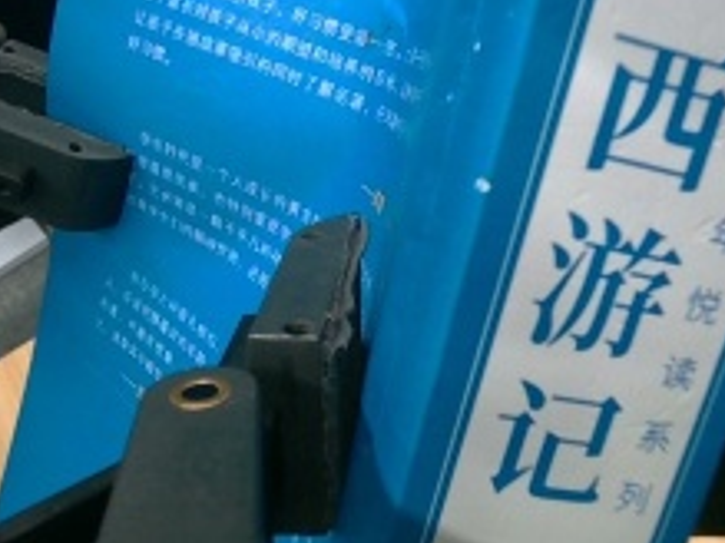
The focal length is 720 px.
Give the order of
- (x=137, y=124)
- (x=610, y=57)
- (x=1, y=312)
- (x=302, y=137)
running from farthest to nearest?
(x=1, y=312) → (x=137, y=124) → (x=302, y=137) → (x=610, y=57)

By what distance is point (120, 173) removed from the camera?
0.540 ft

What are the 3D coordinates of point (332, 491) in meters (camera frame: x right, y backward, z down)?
(-0.003, -0.075, 0.022)

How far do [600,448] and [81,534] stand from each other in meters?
0.05

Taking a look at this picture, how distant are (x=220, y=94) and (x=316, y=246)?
0.245 feet

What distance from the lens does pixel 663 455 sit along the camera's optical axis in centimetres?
6.5

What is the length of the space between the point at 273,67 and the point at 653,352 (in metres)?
0.11

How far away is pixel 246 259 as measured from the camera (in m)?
0.15

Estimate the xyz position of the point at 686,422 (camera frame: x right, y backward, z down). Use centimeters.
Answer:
(3.0, -6.5, 1.4)

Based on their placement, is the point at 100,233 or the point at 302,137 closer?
the point at 302,137

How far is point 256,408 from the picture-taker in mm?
66

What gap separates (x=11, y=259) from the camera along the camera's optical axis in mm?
1566

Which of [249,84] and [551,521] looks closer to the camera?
[551,521]

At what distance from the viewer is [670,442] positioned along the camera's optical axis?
0.213 feet

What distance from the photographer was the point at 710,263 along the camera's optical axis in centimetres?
6.0

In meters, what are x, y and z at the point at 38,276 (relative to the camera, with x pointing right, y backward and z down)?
(-0.650, -1.502, 0.007)

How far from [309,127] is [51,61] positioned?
0.08m

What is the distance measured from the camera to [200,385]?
7.1cm

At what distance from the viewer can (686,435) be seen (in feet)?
0.21

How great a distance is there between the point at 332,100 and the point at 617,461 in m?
0.09

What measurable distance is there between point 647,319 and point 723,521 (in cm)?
3.0

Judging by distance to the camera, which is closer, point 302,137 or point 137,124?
point 302,137

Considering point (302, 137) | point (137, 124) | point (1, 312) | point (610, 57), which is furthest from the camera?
point (1, 312)
